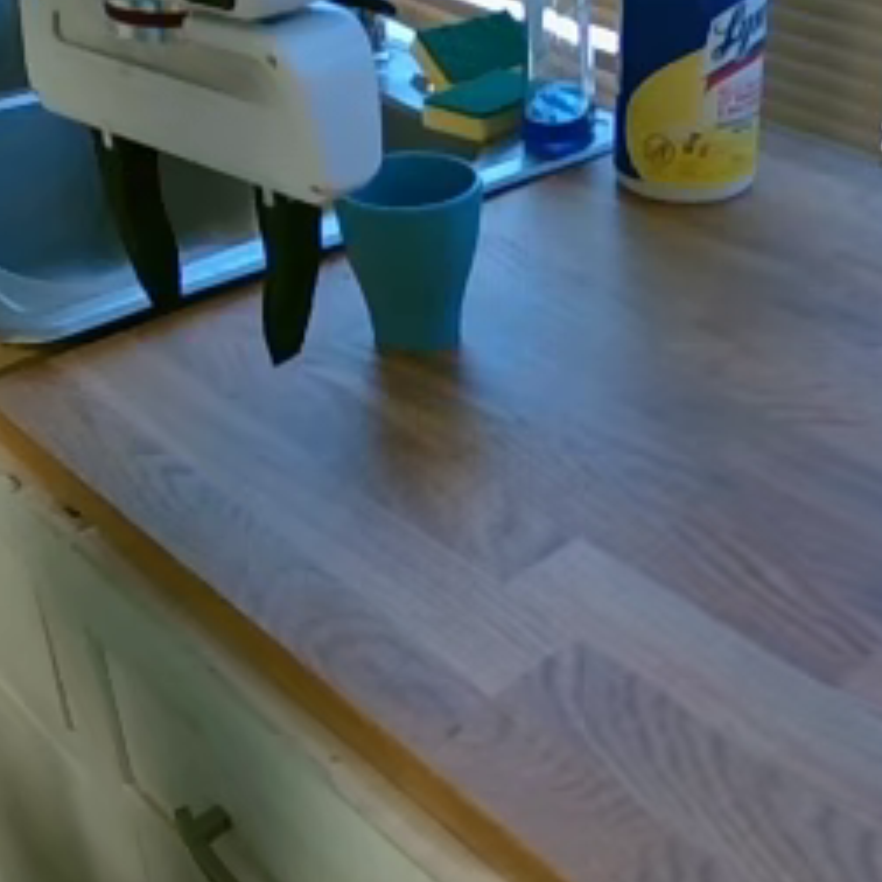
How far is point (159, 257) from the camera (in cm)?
68.2
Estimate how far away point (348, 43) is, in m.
0.56
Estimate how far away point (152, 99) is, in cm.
60.7
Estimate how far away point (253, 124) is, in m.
0.57
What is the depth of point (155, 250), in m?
0.68
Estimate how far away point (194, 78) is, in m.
0.58
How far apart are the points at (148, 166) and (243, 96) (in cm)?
11.2
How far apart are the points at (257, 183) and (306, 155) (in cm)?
4.9
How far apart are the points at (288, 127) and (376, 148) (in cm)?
3.8
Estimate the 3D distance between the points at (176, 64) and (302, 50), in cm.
8.4
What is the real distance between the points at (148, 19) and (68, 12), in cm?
7.6
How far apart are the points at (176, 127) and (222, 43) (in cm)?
6.0
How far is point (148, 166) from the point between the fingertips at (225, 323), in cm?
8.3
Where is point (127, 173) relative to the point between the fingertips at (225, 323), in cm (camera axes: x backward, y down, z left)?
2.4, -7.0, 4.0
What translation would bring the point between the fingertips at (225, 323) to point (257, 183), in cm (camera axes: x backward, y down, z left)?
7.8, -5.7, -3.4
